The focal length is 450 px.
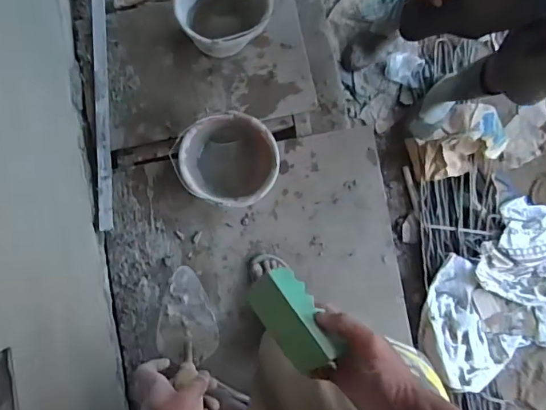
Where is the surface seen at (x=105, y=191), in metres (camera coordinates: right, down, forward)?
(-0.469, -0.038, 1.185)

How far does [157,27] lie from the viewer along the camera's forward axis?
4.092 feet

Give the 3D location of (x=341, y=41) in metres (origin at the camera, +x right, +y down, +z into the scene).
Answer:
(0.225, -0.568, 1.579)

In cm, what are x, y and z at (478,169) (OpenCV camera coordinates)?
(66.8, -12.2, 161.4)

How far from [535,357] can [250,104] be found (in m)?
1.186

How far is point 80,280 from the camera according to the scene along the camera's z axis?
85.4 centimetres

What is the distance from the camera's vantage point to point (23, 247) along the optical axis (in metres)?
0.643

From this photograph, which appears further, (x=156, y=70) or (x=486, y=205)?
(x=486, y=205)

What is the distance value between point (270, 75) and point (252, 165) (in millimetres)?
277

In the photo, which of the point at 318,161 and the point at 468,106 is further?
the point at 468,106

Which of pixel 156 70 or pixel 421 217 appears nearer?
pixel 156 70

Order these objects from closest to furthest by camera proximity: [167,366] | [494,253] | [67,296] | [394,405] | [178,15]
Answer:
[394,405]
[167,366]
[67,296]
[178,15]
[494,253]

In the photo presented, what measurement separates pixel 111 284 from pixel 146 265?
0.355ft

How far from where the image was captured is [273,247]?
1.263 metres

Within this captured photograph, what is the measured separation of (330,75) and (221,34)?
36.7 centimetres

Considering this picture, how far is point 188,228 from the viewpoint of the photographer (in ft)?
4.055

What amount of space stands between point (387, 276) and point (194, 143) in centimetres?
62.9

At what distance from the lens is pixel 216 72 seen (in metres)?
1.239

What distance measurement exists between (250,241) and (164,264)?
249 mm

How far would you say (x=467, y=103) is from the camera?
1588 millimetres

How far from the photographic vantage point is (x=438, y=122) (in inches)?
60.05

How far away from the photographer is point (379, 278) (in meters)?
1.276

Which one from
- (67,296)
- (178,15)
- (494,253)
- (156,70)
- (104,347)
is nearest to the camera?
(67,296)
